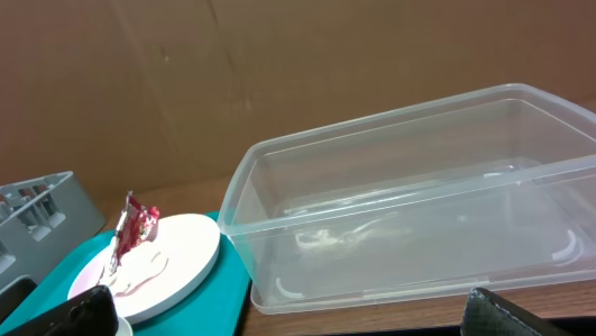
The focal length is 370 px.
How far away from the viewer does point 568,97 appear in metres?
0.56

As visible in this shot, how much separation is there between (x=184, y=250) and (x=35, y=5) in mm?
455

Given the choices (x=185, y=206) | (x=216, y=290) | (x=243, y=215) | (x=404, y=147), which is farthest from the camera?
(x=185, y=206)

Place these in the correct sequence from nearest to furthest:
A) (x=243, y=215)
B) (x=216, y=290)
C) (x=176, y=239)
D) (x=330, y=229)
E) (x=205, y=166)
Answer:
(x=330, y=229)
(x=243, y=215)
(x=216, y=290)
(x=176, y=239)
(x=205, y=166)

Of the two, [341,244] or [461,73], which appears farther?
[461,73]

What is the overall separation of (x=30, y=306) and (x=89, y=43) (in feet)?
1.30

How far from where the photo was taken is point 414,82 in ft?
1.86

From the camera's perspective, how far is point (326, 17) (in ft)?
1.75

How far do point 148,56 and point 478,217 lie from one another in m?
0.53

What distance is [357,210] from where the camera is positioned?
0.890 ft

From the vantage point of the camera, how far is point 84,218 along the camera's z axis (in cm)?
57.2

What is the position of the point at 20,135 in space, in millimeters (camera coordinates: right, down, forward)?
(-523, -61, 667)

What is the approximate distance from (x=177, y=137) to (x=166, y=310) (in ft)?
1.13

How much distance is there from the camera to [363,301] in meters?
0.32

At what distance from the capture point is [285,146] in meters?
0.44

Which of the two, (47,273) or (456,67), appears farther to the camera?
(456,67)

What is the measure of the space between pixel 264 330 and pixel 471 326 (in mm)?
266

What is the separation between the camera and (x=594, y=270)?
282 millimetres

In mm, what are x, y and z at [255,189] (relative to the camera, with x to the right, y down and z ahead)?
(-48, 24, 410)

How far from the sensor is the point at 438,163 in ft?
1.47

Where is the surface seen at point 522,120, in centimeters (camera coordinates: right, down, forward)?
(24.4, -5.1, 40.2)

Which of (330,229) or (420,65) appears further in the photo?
(420,65)

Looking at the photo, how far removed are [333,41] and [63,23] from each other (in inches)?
16.78
